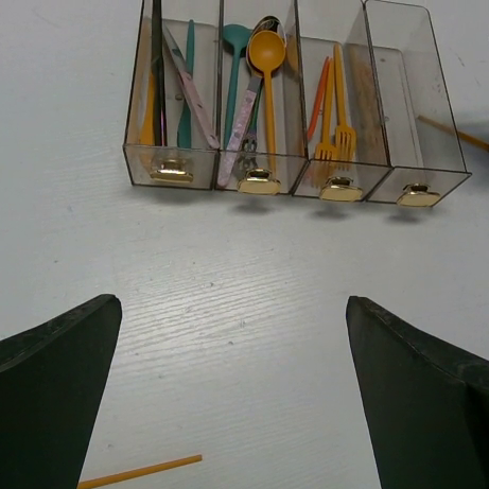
In this picture, the teal spoon located at (185,122) is left of the gripper or right? Answer: Left, no doubt.
How much reach is still needed along the approach axis to get level with the slim orange utensil located at (326,64) in inches? Answer: Close to 16.0 inches.
fingertips to the teal spoon located at (185,122), forward component along the approach axis only in inches? Answer: Estimated 11.8 inches.
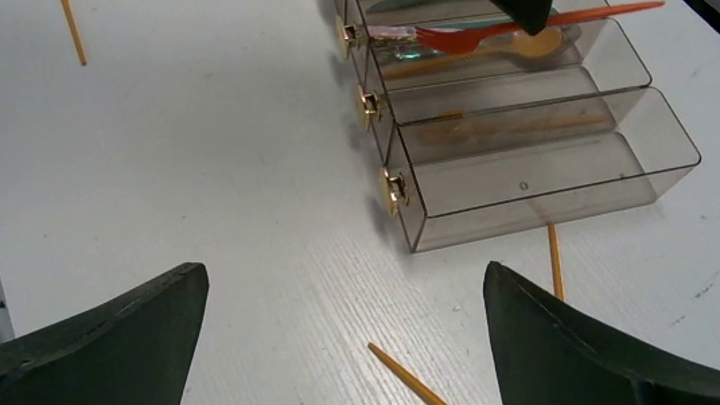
In this picture, the thin orange utensil located at (463,42) is left of the gripper or right? Answer: Right, no doubt.
How much reach is still needed along the approach axis to get level with the thin orange utensil located at (463,42) in inches? Answer: Close to 13.5 inches.
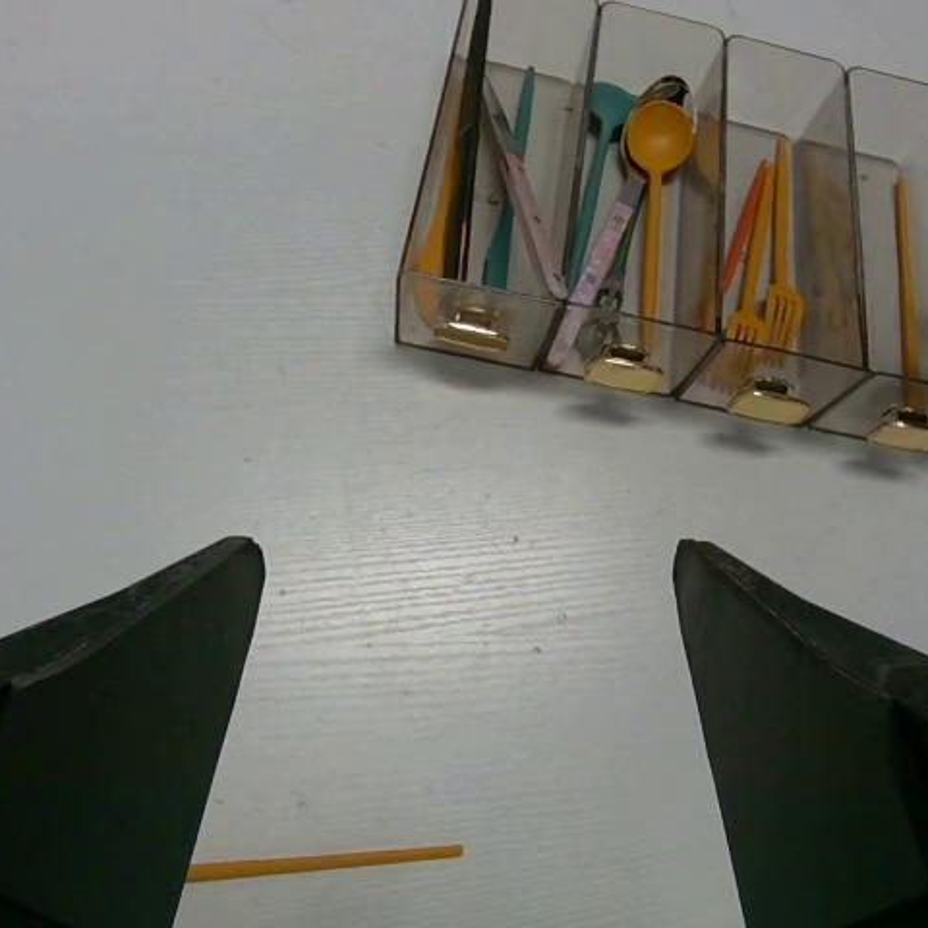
How much reach is still needed along the approach axis to get level with the teal spoon located at (495,269) in inches? Answer: Close to 11.1 inches.
